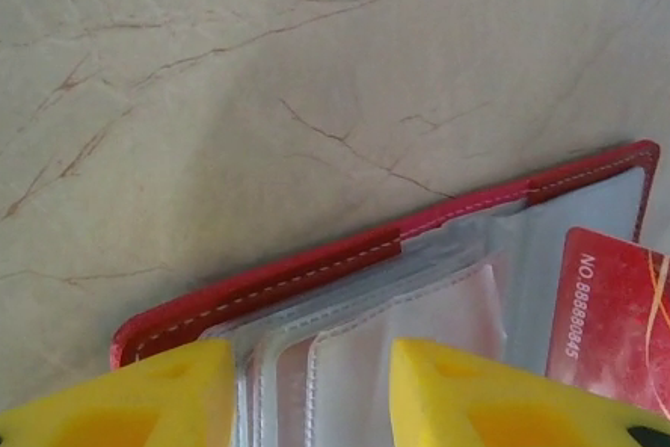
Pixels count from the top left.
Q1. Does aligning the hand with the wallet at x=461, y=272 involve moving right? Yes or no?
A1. yes

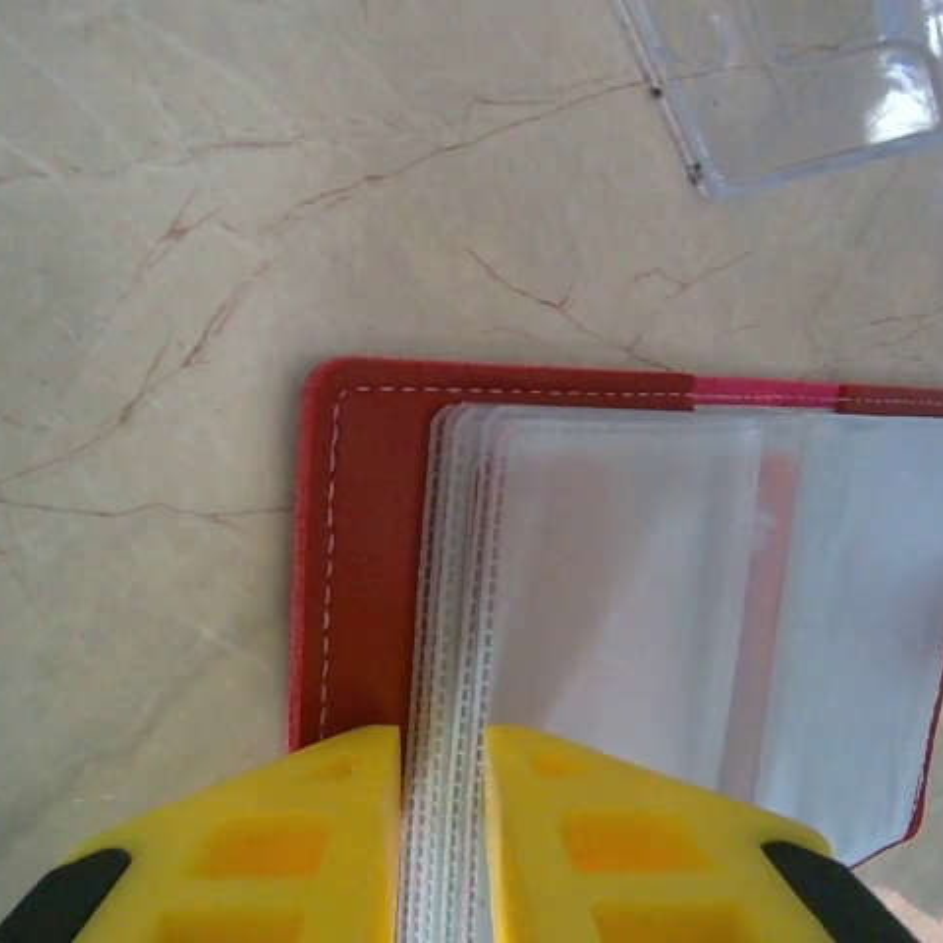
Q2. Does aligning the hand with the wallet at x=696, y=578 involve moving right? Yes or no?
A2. yes

